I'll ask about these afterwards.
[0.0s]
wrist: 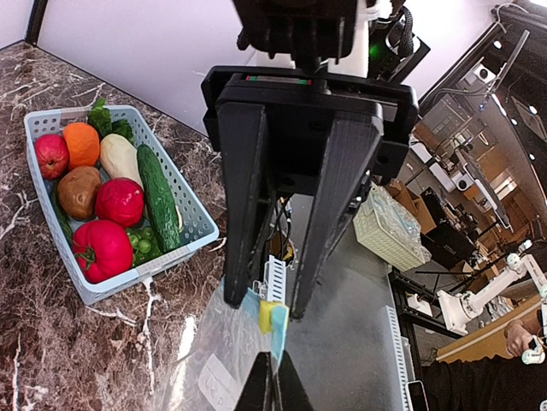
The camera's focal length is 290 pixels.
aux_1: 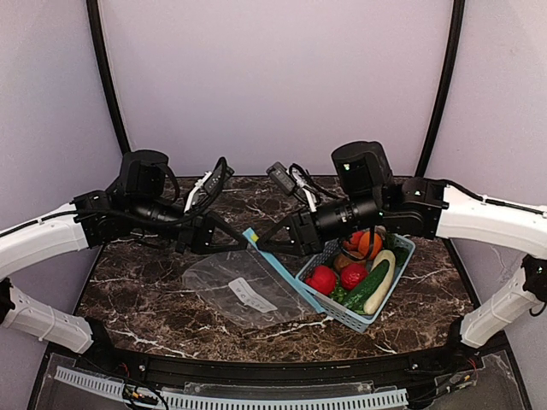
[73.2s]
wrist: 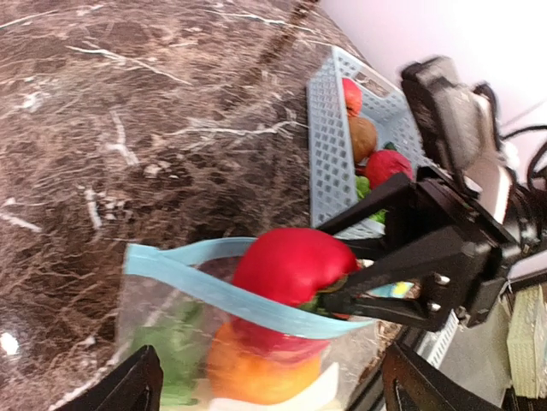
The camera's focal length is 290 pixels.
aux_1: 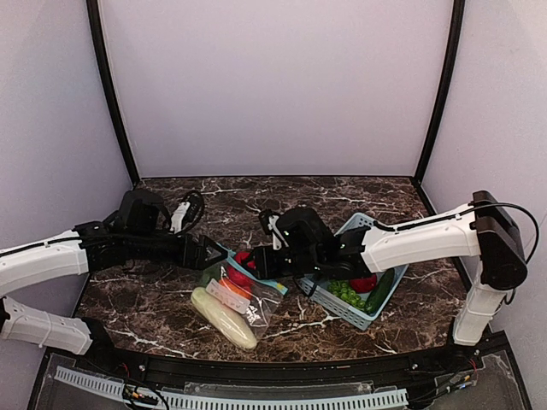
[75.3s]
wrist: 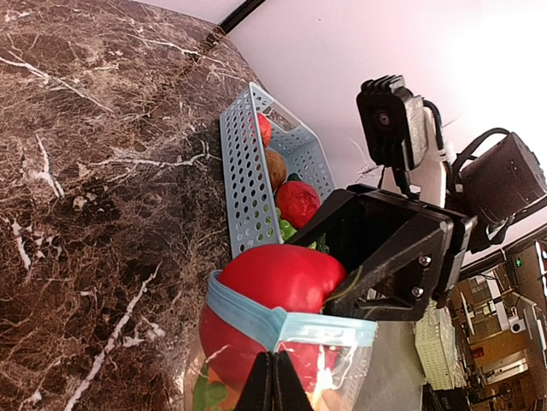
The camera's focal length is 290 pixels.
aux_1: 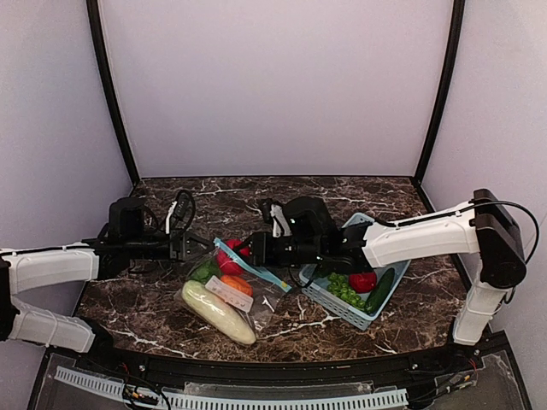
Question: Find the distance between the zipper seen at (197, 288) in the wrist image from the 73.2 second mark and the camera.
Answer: 12.8 centimeters

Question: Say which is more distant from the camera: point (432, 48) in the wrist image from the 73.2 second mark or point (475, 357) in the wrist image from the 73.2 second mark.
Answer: point (432, 48) in the wrist image from the 73.2 second mark

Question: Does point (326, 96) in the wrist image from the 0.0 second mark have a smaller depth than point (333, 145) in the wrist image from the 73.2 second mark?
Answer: yes

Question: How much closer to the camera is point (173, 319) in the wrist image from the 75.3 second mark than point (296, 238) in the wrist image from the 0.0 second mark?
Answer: 39.3 centimeters

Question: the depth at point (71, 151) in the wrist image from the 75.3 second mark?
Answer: 24.0 centimeters

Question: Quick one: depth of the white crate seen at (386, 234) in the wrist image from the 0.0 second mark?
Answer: 72.7 centimeters

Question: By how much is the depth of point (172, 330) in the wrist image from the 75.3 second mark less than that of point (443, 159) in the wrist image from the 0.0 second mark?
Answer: 44.7 centimeters

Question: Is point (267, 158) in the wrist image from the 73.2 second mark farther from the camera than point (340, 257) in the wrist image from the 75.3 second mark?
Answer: yes

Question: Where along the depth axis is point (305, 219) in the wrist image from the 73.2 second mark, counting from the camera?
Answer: 34.7 centimeters

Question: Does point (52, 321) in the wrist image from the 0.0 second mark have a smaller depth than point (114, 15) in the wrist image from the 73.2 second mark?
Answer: yes

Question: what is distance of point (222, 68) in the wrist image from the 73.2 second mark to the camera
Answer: 37.5 centimeters

